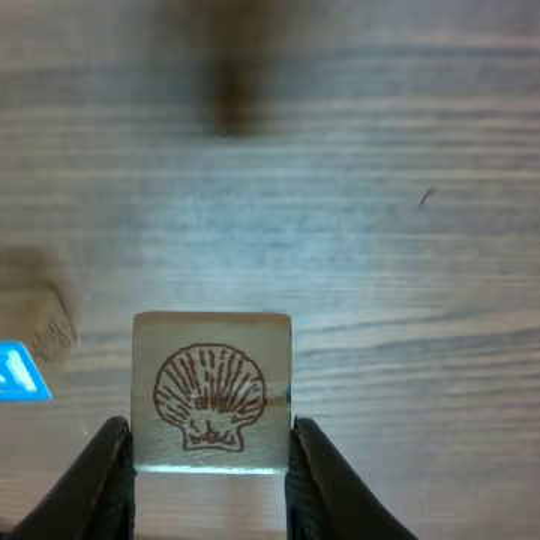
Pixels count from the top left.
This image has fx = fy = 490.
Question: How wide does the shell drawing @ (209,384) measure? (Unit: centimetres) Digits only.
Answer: 2.1

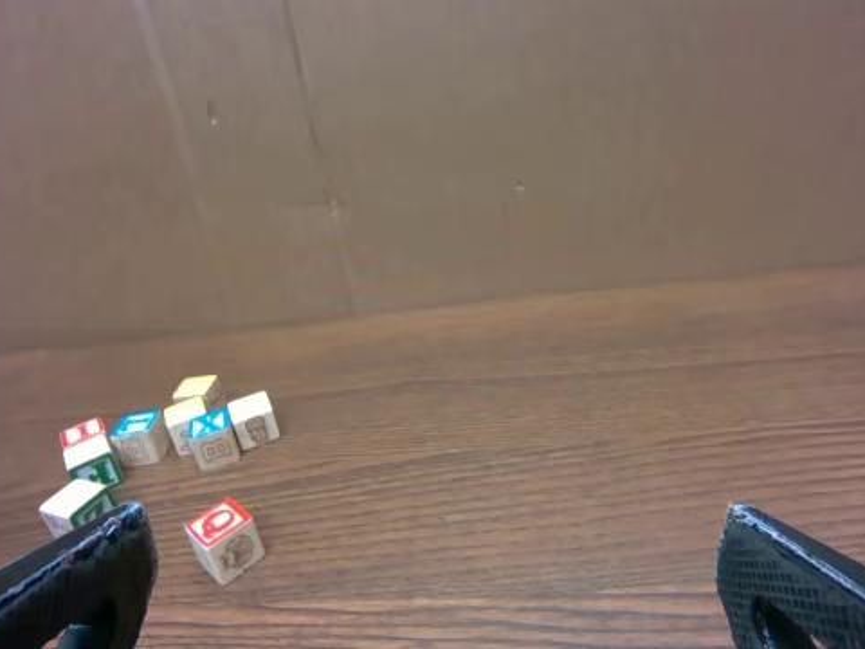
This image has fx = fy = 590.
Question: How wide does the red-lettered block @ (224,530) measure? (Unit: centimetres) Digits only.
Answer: 3.5

